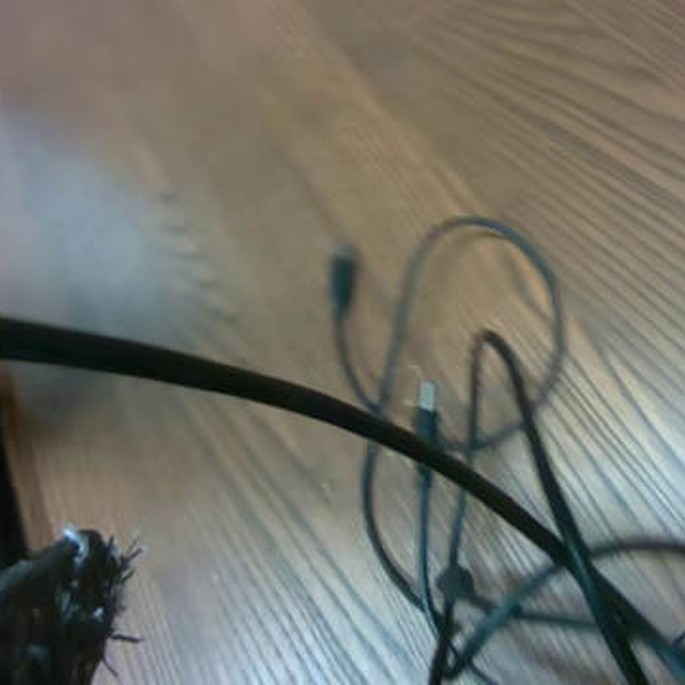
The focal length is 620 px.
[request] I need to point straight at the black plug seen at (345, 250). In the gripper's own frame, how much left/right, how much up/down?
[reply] left 50 millimeters and down 38 millimeters
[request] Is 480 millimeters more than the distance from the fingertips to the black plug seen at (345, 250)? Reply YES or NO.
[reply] YES
